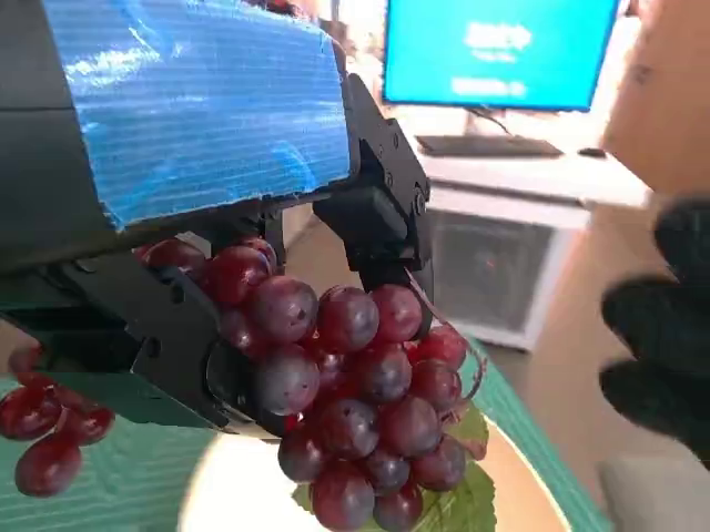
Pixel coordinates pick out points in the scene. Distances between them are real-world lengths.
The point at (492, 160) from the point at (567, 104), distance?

0.9 feet

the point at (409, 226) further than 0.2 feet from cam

Yes

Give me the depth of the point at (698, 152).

11.0 feet

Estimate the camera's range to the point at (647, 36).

11.4 feet

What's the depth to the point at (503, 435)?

1.1 feet

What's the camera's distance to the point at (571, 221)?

3.9 feet

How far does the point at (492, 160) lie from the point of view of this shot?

4.0 feet

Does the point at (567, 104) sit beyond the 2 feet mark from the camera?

Yes

